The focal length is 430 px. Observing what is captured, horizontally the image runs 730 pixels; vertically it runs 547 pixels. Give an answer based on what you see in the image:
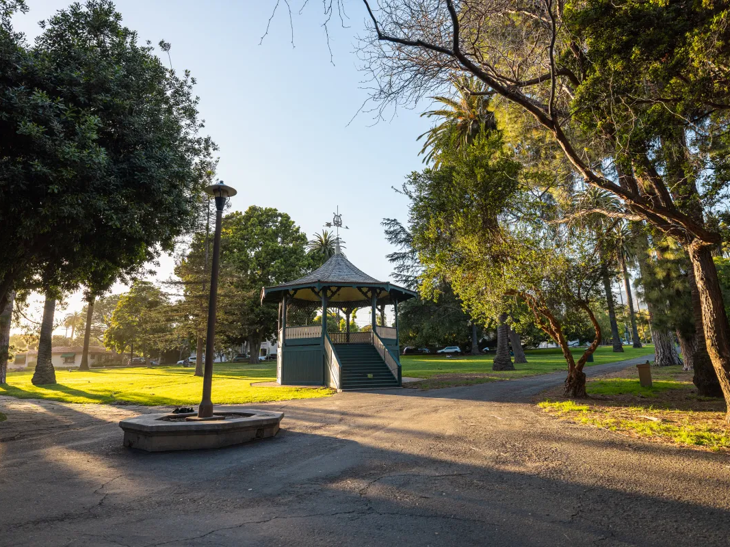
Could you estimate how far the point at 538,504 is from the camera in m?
4.27

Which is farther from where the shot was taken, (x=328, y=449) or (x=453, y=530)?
(x=328, y=449)

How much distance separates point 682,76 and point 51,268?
46.2ft

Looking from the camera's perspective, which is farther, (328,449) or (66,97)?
(66,97)

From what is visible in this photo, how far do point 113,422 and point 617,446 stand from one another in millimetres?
10568

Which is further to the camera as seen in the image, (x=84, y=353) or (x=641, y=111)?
(x=84, y=353)

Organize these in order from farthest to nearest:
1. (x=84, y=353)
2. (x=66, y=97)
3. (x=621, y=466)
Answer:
(x=84, y=353)
(x=66, y=97)
(x=621, y=466)

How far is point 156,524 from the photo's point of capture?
392 centimetres

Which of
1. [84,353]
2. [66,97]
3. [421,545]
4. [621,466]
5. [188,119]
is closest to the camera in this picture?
[421,545]

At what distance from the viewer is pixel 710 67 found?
6803mm

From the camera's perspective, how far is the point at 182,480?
5.38m

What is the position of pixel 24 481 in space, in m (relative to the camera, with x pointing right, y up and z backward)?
(-4.29, -2.63, -5.39)

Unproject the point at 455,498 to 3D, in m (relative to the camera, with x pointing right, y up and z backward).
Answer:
(0.94, -2.35, -4.46)

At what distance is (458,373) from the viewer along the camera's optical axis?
965 inches

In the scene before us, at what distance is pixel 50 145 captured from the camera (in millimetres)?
7994

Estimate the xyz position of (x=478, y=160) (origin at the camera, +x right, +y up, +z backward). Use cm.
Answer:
(342, 340, -1290)

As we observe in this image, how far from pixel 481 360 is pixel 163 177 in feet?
115

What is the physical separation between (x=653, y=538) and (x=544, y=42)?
8.41 metres

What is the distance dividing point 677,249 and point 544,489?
1793cm

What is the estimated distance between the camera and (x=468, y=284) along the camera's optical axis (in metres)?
13.0

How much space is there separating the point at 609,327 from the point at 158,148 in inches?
3216

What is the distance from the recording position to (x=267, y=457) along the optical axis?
6.57 metres

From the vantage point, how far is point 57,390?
2033 centimetres
